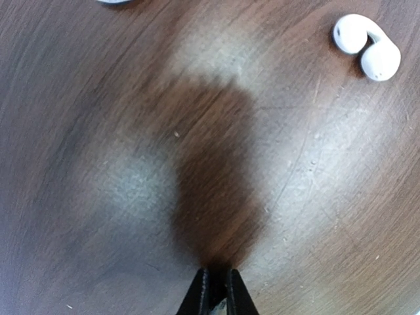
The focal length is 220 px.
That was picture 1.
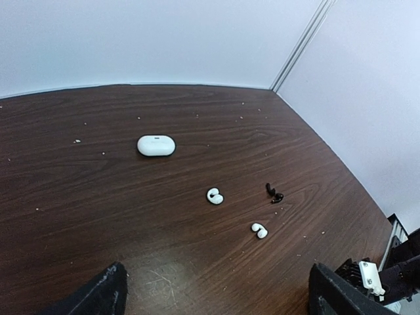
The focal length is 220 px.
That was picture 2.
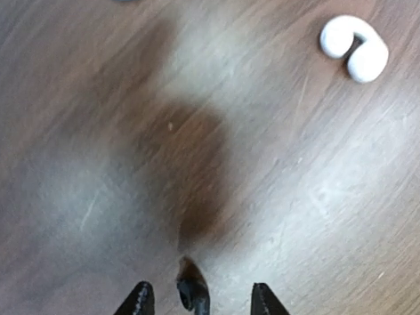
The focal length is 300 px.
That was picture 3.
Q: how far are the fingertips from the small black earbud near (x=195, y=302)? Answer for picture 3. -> The distance separating the small black earbud near (x=195, y=302) from the fingertips is 3.0 cm.
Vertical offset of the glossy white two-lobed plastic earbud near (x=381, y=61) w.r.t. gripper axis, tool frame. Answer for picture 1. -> From the hand camera's perspective, the glossy white two-lobed plastic earbud near (x=381, y=61) is offset from the gripper centerline by 9.6 cm up.
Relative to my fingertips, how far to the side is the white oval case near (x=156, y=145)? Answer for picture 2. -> To be in line with the white oval case near (x=156, y=145), the fingertips should slide 10.5 cm left.
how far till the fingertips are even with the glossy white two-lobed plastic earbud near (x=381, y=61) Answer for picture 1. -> The along-axis distance from the fingertips to the glossy white two-lobed plastic earbud near (x=381, y=61) works out to 0.6 cm.
